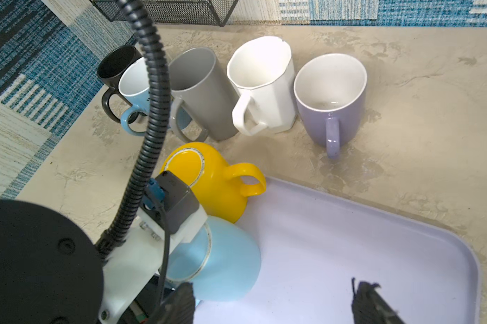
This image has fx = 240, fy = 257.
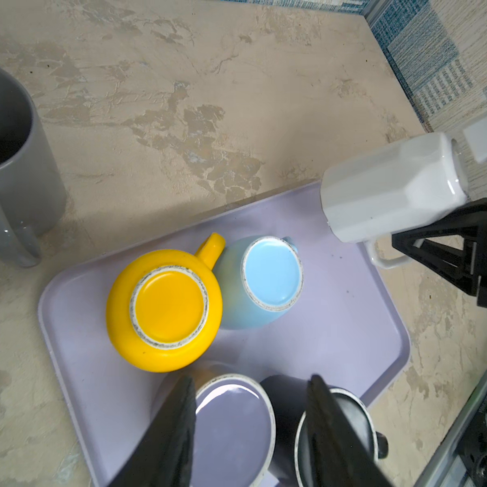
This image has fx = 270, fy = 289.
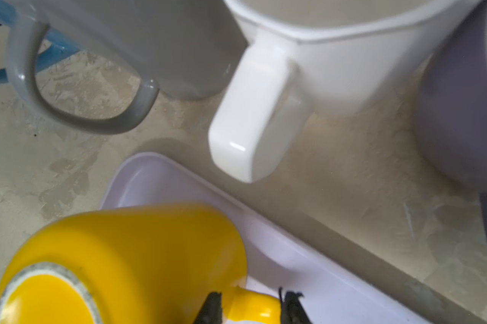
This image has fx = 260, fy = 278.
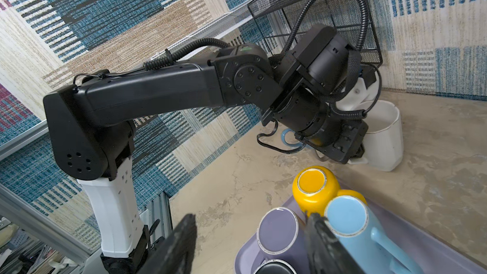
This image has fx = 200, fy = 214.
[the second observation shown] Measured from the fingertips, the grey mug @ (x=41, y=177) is 0.21 m away.
